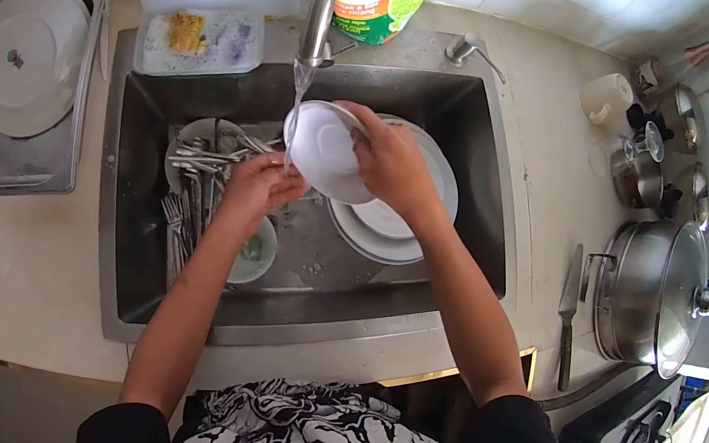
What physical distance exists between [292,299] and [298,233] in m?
0.12

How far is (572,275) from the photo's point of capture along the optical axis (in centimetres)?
56.3

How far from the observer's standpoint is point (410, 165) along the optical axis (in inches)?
13.11

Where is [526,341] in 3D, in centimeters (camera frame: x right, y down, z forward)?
(29.3, 20.0, 53.6)

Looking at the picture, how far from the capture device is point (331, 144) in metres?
0.43

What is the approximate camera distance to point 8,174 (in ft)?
1.14

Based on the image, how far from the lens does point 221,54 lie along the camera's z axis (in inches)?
16.43

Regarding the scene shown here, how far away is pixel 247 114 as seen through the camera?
627 millimetres

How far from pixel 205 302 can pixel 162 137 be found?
15.39 inches

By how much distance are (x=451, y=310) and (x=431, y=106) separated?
1.539ft

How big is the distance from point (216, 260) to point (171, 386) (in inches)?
5.96

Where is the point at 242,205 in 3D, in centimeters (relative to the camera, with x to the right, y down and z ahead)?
(-13.0, -1.8, 40.9)

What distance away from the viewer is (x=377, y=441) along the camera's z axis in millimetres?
257

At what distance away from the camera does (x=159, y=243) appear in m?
0.60

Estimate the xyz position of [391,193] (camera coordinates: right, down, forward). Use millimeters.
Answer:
(35, -26, 343)

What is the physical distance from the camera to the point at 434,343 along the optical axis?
47.3 centimetres
